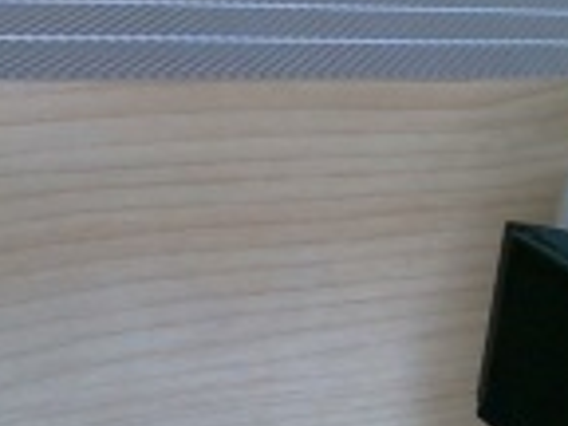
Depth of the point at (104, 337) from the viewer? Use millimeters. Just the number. 153
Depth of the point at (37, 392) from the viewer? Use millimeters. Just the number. 142
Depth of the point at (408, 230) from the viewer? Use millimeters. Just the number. 198
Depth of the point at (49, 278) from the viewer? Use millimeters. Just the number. 155
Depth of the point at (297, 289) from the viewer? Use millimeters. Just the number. 177
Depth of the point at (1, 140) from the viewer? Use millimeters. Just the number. 169
